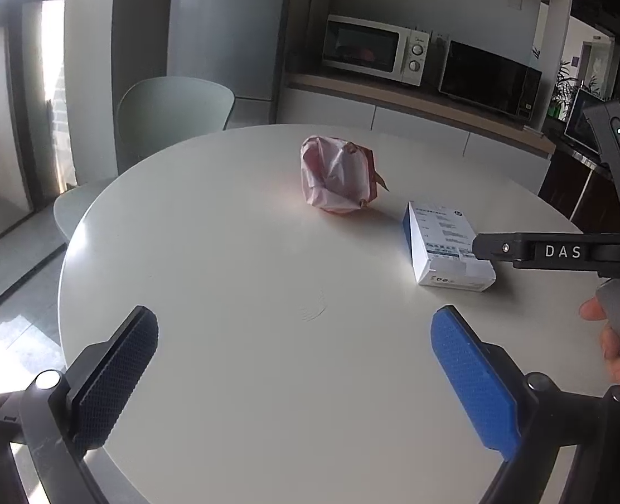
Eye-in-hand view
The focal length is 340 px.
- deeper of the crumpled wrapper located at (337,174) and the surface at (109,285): crumpled wrapper located at (337,174)
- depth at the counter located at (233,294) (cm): 28
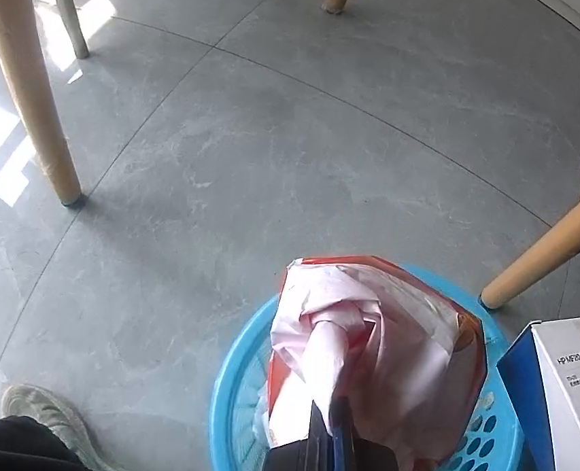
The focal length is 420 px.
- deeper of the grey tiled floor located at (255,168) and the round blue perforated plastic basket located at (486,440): grey tiled floor
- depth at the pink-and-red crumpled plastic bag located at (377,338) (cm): 12
